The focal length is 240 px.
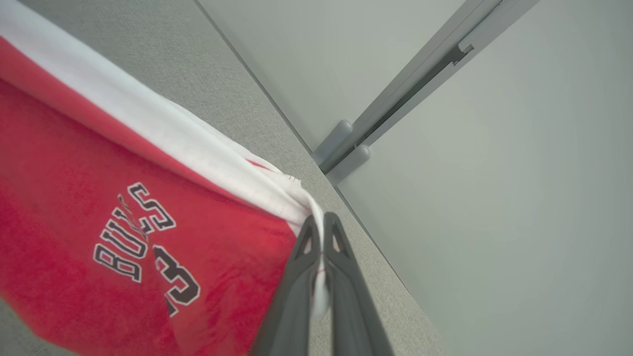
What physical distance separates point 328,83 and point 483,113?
0.323 m

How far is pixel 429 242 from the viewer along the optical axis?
554 mm

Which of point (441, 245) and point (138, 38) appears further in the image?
point (441, 245)

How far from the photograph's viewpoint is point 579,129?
0.318m

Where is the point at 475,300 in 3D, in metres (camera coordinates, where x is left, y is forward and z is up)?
(-0.352, 0.533, -0.227)

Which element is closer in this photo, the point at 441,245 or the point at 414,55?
the point at 414,55

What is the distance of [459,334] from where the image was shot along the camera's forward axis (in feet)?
1.973

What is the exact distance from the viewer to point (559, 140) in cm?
33.7

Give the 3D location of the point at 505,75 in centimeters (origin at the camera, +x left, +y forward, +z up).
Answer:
(-27.9, 35.1, 18.2)

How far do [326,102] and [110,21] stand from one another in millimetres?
426

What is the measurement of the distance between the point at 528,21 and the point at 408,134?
233 mm

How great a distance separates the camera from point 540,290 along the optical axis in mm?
432

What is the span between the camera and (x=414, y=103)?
0.454m

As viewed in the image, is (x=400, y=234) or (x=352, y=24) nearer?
(x=352, y=24)

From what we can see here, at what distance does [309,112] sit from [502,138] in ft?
1.391

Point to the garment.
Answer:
(74,188)

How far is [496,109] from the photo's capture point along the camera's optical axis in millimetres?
375
